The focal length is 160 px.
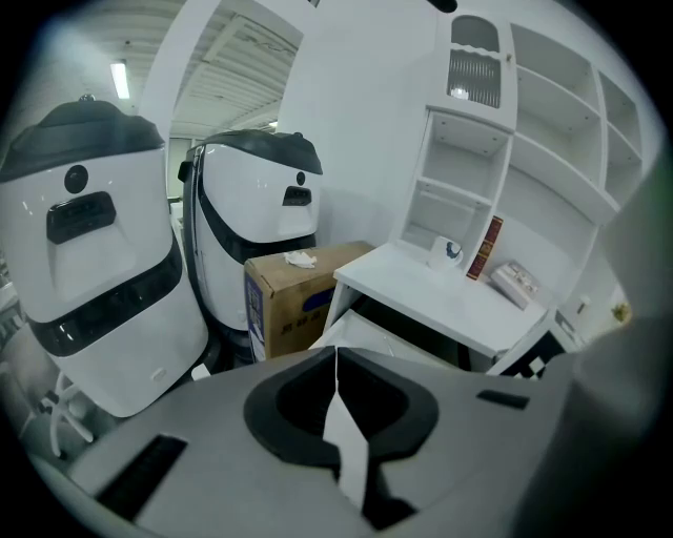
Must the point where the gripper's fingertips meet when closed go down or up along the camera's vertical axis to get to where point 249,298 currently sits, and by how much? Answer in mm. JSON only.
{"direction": "down", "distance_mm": 36}

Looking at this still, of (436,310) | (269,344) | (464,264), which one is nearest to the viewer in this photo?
(436,310)

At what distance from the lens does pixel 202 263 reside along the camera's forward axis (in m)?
0.575

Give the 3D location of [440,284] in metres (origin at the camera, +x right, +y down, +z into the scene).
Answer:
(0.255, 0.039, 0.349)

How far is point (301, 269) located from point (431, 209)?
650 millimetres

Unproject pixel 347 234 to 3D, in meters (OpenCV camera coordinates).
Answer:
(0.069, -0.204, 0.948)

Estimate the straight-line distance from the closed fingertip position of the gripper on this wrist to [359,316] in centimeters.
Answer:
26.9

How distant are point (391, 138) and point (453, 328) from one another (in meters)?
0.886

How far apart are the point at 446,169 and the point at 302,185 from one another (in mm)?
645

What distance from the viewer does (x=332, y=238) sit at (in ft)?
3.313

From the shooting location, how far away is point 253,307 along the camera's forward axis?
1.373 feet

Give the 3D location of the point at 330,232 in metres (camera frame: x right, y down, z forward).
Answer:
(-0.035, -0.232, 1.011)

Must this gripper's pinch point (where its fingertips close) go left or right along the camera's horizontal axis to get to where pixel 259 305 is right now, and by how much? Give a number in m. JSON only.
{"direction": "left", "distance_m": 0.210}

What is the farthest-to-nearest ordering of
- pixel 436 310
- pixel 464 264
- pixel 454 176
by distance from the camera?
pixel 454 176 → pixel 464 264 → pixel 436 310

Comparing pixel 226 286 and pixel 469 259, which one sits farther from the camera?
pixel 226 286

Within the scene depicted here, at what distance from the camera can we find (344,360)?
3.67 inches

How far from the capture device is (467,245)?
1.677 ft

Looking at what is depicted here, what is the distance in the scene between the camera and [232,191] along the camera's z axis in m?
0.443

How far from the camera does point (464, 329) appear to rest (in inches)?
8.24

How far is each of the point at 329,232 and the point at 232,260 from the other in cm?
62.8

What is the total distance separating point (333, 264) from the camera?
1.651 feet

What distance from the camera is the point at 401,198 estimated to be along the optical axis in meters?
0.726

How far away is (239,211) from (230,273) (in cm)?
23.9

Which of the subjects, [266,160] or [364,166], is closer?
[266,160]

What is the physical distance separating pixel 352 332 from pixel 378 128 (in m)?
0.967

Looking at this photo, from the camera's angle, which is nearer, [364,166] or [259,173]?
[259,173]

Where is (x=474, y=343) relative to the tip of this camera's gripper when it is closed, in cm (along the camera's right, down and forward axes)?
(20.8, 6.4, 7.8)
